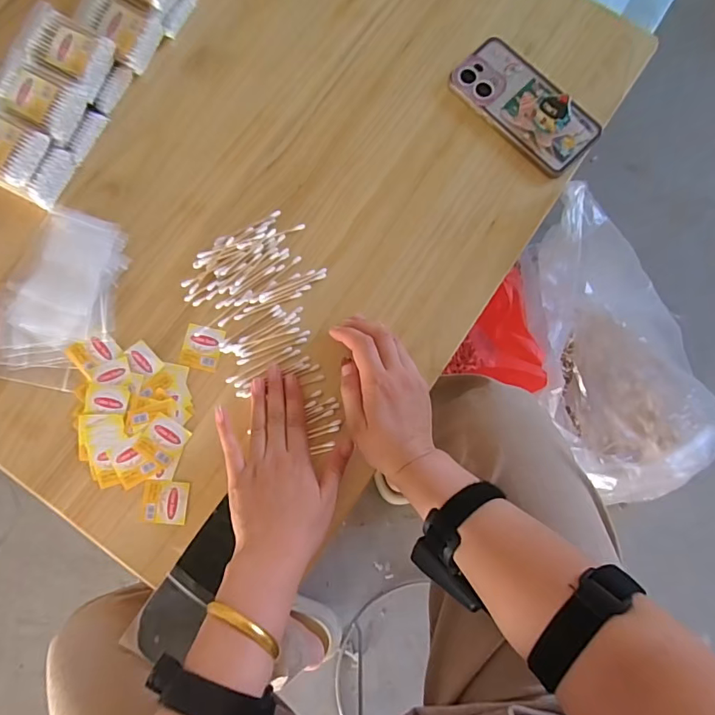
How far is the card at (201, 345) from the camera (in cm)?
47.5
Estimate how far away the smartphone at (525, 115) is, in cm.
50.2
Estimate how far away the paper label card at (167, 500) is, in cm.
45.2
